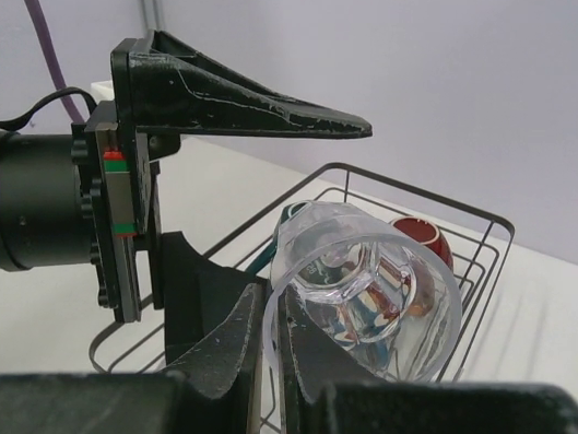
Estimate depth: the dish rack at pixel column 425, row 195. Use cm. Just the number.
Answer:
57.8
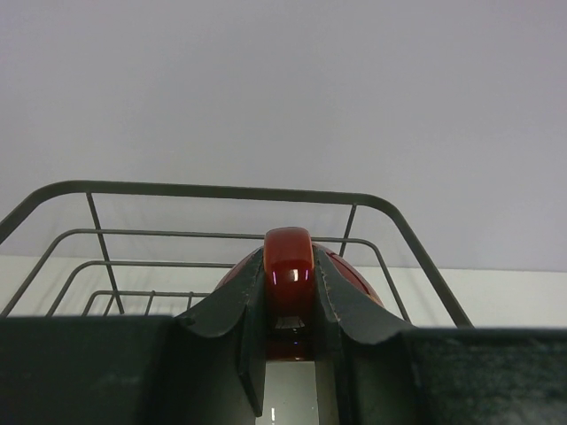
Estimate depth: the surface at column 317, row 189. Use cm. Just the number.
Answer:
30.7
